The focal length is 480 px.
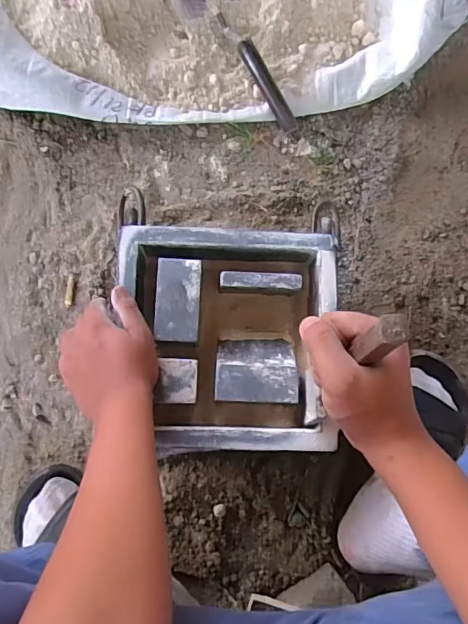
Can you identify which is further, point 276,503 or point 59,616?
point 276,503

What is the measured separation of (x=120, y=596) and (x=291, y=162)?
0.59m

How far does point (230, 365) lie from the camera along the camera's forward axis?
0.52 meters

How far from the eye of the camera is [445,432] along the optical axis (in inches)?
23.68

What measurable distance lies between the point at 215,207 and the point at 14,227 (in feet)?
0.91

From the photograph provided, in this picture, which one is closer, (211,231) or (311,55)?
(211,231)

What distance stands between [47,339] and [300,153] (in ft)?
1.46

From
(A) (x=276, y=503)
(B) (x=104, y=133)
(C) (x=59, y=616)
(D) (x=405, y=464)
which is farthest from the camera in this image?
(B) (x=104, y=133)

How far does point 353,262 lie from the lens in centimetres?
68.3

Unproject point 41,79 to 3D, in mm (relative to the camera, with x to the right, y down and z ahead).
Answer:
(-256, -309, 634)

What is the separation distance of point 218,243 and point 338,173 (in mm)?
265

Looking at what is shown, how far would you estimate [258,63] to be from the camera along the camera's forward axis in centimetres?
66.1

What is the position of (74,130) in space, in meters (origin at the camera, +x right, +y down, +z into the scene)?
(-0.224, -0.256, 0.672)

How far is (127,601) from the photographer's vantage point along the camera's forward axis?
267 millimetres

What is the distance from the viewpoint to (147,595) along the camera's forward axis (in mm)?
281

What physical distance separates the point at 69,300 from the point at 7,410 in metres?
0.16

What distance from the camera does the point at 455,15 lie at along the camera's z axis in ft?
2.38

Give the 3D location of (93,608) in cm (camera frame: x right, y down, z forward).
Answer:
(-7.5, 15.7, 25.4)

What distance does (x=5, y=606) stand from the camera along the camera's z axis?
26.6cm

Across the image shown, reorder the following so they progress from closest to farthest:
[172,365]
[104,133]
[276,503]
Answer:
[172,365] → [276,503] → [104,133]

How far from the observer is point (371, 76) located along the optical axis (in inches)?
27.58

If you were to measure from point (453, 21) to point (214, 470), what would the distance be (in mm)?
753

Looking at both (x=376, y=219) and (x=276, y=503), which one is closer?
(x=276, y=503)
